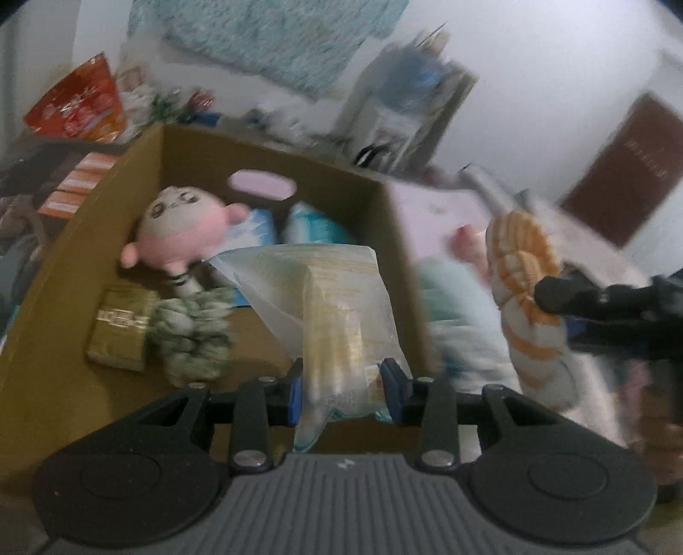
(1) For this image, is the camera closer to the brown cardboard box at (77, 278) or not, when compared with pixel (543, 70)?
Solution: Yes.
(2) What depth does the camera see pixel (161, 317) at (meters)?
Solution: 0.244 meters.
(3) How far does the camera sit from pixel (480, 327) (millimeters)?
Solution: 293 millimeters.
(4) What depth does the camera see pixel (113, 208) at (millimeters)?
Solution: 232 millimeters.
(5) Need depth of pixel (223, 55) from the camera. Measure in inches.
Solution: 49.0 inches.
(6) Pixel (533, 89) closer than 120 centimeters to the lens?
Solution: No.
